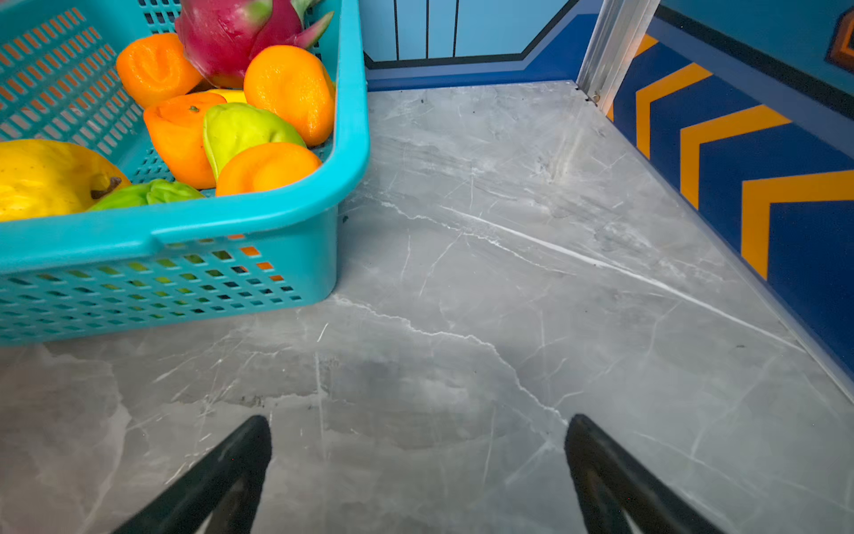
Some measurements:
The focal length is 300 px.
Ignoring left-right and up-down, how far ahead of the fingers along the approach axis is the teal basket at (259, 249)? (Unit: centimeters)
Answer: About 5.1 cm.
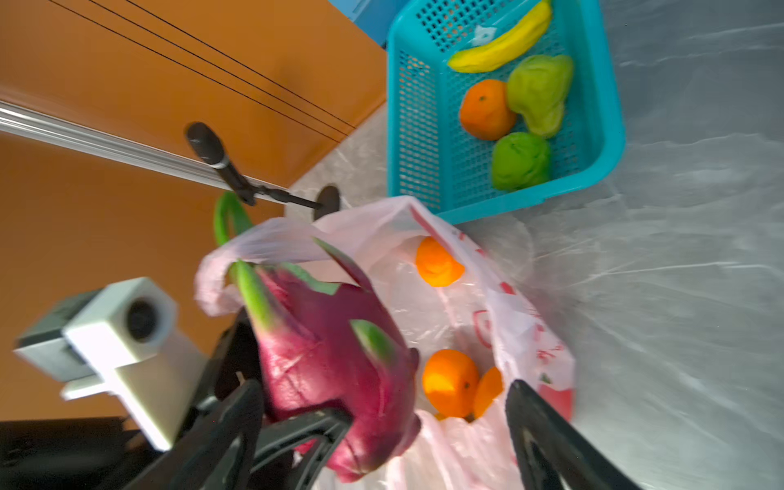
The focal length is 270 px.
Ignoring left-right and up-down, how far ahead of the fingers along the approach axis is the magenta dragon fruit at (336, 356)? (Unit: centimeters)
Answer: About 3.6 cm.
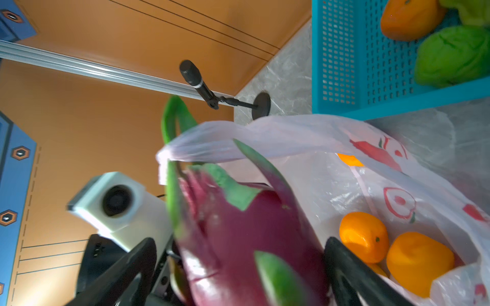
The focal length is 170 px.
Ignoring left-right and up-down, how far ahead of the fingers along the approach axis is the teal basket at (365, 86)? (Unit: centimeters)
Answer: About 30.0 cm.
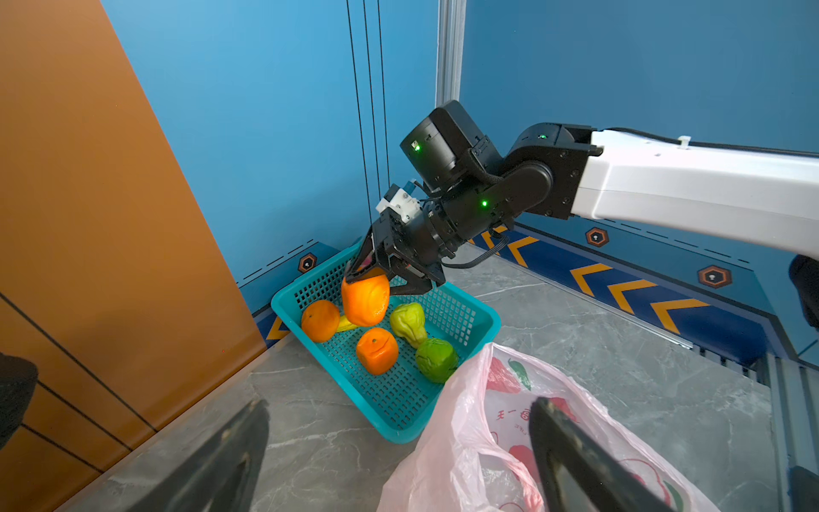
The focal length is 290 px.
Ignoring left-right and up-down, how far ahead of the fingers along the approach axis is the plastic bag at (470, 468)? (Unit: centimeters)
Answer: About 6.5 cm.
